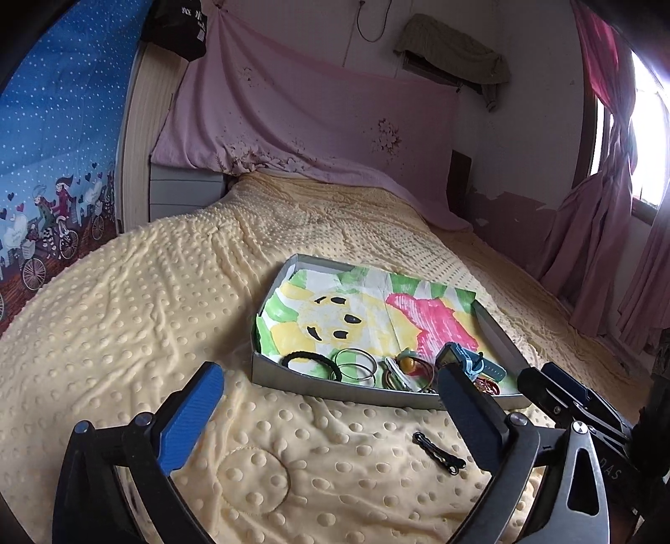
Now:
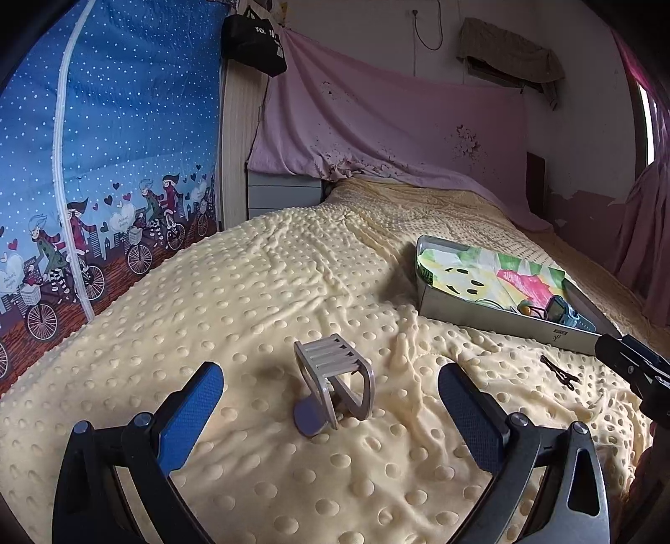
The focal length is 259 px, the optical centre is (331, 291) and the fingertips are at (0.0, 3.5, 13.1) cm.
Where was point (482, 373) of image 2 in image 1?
[306, 482]
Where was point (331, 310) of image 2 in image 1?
[145, 382]
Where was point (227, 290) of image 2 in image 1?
[57, 354]
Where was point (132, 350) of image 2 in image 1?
out of view
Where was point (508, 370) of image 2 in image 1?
[349, 475]
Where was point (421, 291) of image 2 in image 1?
[251, 355]
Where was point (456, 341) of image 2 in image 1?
[286, 429]
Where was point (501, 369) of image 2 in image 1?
[338, 473]
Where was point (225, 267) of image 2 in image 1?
[62, 321]
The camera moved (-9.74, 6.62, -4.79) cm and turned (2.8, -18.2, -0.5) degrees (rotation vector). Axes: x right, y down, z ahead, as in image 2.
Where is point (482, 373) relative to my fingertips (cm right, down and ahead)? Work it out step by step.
Match in image 1: (306, 482)
Lens distortion: too large to triangulate
Depth by eye ≈ 17.6 cm
Right of the camera ≈ 12.2 cm
Down from the camera ≈ 6.6 cm
Offset = (right, down, depth) - fingertips = (12.2, 6.6, 17.6) - (0.0, 3.5, 13.1) = (12.2, 3.1, 4.5) cm
Is that point where the fingertips would close? no
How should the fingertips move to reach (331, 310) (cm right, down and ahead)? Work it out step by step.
Match in image 1: (145, 382)
Lens distortion: too large to triangulate
Depth by eye ≈ 25.1 cm
Right of the camera = (x - centre x) · depth / focal length = (331 - 331) · 25.1 / 259 = 0.0 cm
Down from the camera = (y - centre y) · depth / focal length = (310 - 291) · 25.1 / 259 = 1.8 cm
Offset = (right, down, depth) - fingertips = (0.0, 1.8, 25.1) - (0.0, 3.5, 13.1) = (0.0, -1.7, 12.0) cm
Is that point where the fingertips would close? no
